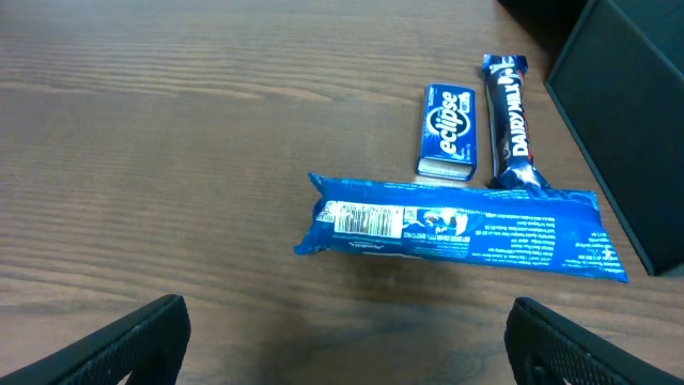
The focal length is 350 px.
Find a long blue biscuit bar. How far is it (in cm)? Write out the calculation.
Position in the image: (526, 229)
Edge pixels: (313, 211), (607, 236)
Apparent size = √((607 − 313)² + (236 − 211)²) = 295 px
True size ≈ 15.9 cm
Distance = focal length × true size ÷ apparent size = 350 × 15.9 ÷ 295 = 18.9 cm
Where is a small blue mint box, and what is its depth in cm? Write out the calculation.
Position in the image: (447, 154)
Edge pixels: (422, 128), (476, 134)
Apparent size = √((476 − 422)² + (134 − 128)²) = 54 px
True size ≈ 3.8 cm
Distance = focal length × true size ÷ apparent size = 350 × 3.8 ÷ 54 = 24.6 cm
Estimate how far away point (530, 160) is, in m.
0.224
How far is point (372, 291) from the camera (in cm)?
20.4
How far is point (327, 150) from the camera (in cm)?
26.8
